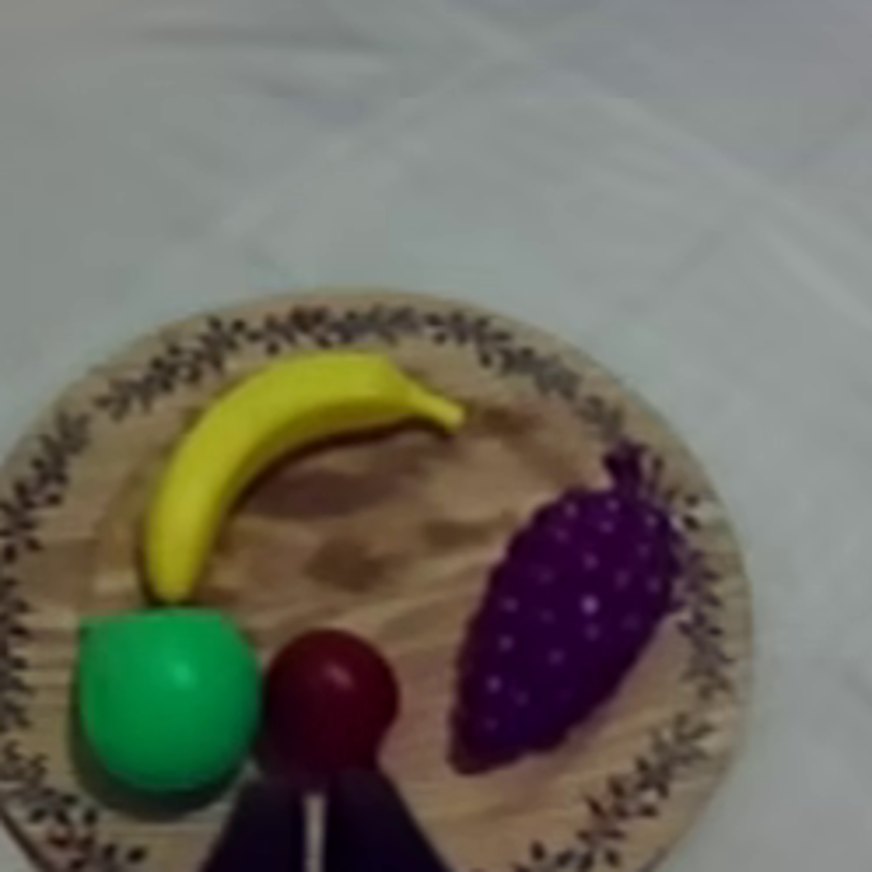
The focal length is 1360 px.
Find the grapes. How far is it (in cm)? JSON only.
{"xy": [569, 618], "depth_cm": 49.4}
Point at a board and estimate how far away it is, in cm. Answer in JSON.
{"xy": [684, 793], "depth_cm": 49.1}
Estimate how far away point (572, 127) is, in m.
0.73
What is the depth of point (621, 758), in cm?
50.5
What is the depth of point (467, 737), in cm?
50.4
